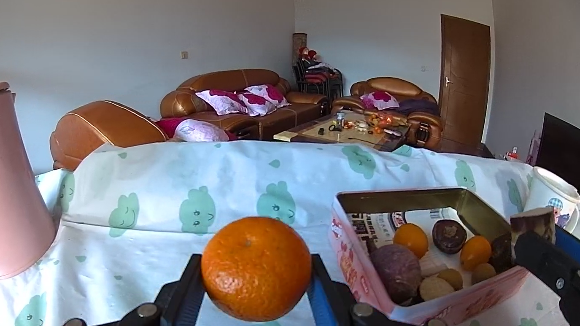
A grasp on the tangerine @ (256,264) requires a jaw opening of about 1.7 in.
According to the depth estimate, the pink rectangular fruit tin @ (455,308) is 5.1 in from the camera.
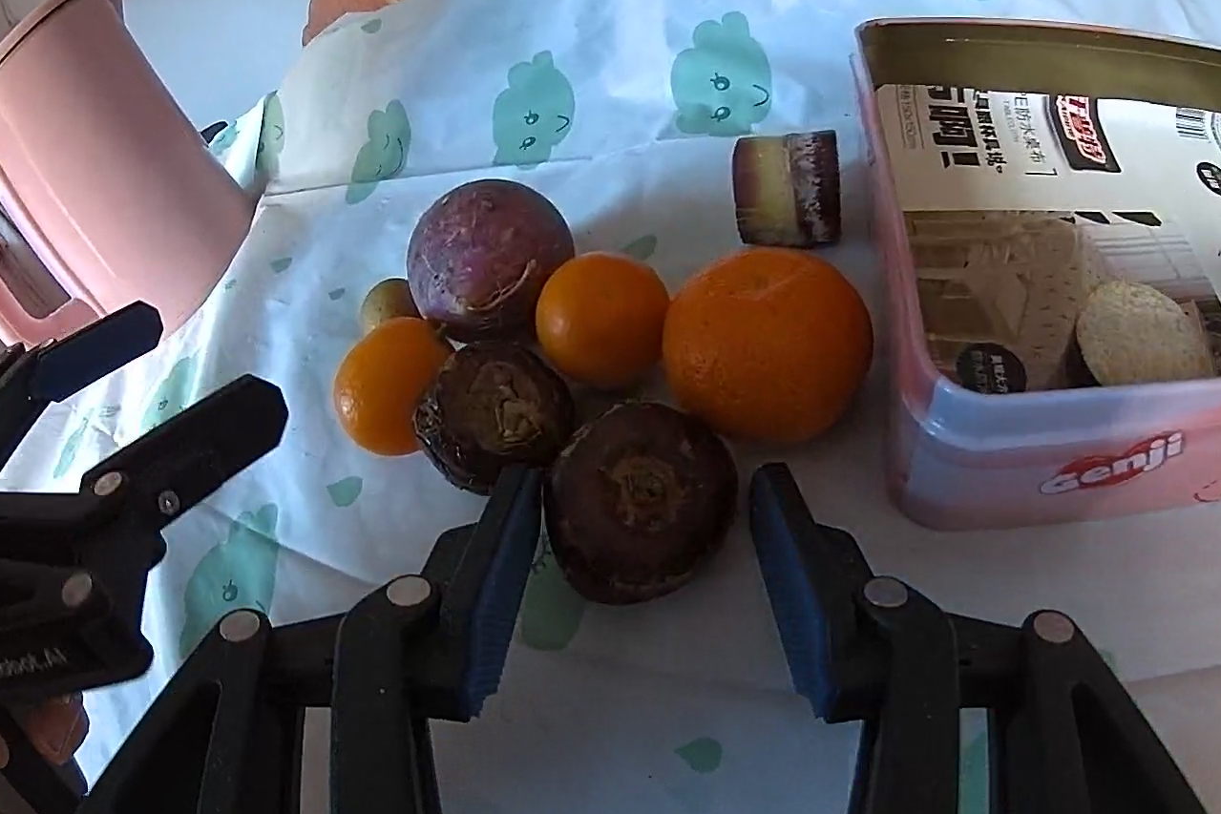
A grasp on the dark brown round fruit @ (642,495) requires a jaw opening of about 1.6 in.
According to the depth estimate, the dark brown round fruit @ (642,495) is 4.3 in from the camera.
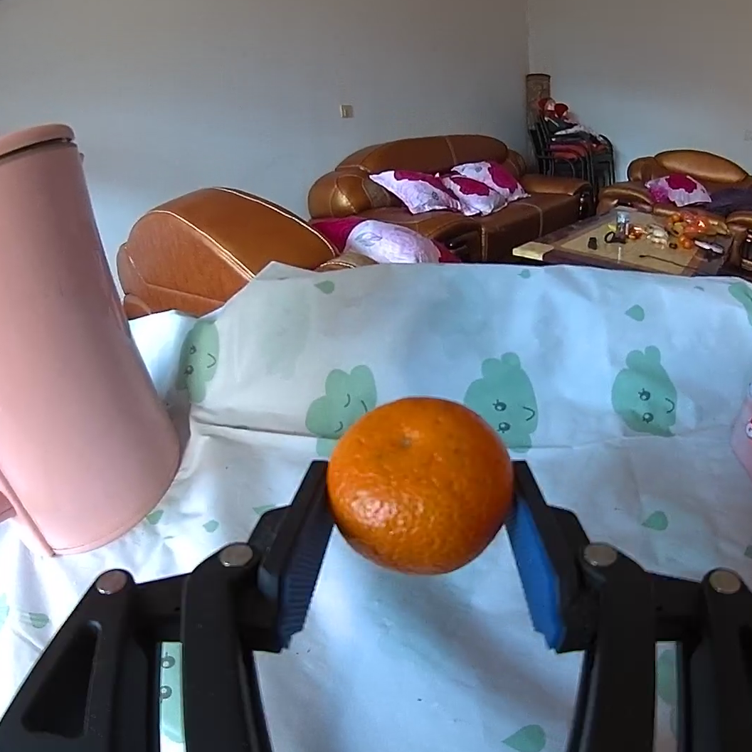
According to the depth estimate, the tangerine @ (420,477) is 3.7 in from the camera.
